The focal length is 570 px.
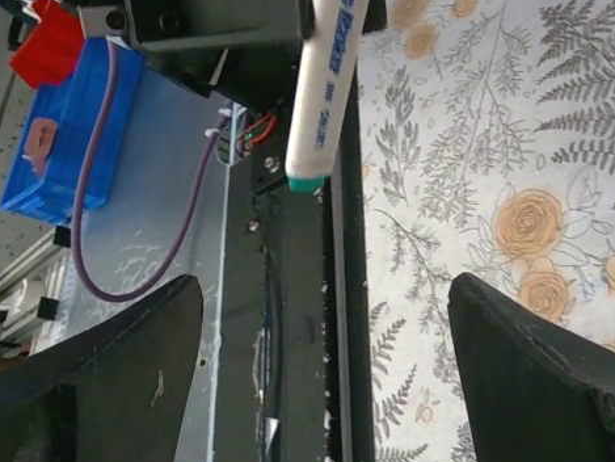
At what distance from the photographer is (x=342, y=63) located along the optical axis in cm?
12.9

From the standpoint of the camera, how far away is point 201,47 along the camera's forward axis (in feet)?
0.522

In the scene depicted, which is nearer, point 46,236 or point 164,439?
point 164,439

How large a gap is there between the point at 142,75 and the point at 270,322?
53.8 centimetres

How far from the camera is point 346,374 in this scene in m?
0.366

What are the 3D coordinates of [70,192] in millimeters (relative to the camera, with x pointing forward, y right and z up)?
(748, -309, 51)

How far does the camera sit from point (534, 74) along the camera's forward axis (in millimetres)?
324

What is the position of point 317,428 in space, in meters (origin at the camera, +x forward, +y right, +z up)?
(0.364, 0.007, -0.125)

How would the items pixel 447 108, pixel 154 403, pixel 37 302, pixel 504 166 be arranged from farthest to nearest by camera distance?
pixel 37 302
pixel 447 108
pixel 504 166
pixel 154 403

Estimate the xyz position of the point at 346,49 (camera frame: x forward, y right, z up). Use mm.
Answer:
(127, 9, 41)

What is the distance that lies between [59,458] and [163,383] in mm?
42

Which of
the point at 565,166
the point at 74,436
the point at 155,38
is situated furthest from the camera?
the point at 565,166

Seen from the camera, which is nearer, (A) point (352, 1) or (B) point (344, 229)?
(A) point (352, 1)

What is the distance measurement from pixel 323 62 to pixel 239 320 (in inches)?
13.89

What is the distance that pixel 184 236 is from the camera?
57.3 cm

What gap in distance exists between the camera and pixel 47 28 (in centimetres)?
79.3

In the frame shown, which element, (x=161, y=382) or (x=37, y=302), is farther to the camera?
(x=37, y=302)

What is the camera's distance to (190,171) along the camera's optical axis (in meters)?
0.610

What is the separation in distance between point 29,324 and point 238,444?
0.514 meters

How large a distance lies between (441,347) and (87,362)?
0.258 metres

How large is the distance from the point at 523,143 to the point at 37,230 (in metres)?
2.210

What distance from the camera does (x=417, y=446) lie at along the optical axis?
0.309 m

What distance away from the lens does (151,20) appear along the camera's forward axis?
173 millimetres
